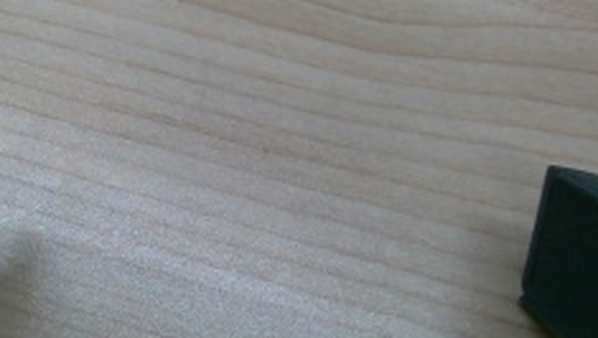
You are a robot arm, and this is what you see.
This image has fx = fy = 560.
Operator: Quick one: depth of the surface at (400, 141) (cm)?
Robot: 11.2 cm
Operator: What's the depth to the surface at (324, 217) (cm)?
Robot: 10.3 cm
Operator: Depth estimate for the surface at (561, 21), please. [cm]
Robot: 13.1 cm
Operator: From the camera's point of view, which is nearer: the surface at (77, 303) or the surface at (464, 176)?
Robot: the surface at (77, 303)
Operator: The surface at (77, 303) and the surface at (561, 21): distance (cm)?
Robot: 11.7 cm
